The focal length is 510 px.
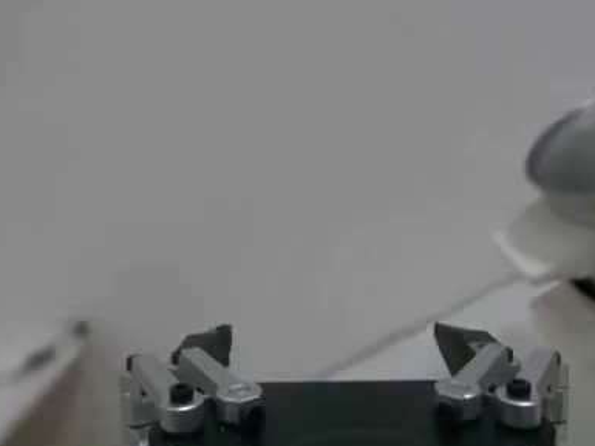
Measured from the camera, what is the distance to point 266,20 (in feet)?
1.916

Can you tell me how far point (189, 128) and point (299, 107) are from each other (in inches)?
5.32

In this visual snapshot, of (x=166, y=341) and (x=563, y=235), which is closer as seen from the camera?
(x=563, y=235)

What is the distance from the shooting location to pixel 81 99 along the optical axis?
0.609m

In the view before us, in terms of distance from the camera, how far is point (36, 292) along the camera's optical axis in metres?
0.667

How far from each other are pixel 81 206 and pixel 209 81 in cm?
22.5

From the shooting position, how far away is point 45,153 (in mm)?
625

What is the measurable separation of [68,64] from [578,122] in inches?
21.44

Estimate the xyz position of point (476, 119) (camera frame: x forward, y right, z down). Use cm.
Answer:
(60.8, 21.7, -12.5)

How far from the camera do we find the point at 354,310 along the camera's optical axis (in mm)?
668

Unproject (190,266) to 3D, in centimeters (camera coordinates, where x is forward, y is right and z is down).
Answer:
(65.5, -13.6, 5.5)

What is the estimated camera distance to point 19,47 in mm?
597

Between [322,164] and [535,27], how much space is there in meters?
0.297

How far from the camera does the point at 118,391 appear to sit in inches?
27.44

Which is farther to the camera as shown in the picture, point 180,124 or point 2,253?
point 2,253

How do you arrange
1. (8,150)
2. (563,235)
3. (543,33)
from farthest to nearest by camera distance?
1. (8,150)
2. (543,33)
3. (563,235)

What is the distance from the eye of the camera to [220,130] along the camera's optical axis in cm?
61.5

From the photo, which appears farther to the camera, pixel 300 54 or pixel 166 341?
pixel 166 341

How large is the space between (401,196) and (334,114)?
0.131 metres

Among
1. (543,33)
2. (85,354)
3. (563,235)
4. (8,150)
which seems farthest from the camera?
(85,354)

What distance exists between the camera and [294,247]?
2.126 ft

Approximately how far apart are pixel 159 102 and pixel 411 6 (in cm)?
31.6

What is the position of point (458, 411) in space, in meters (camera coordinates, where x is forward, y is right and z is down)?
(0.153, 0.049, 0.057)
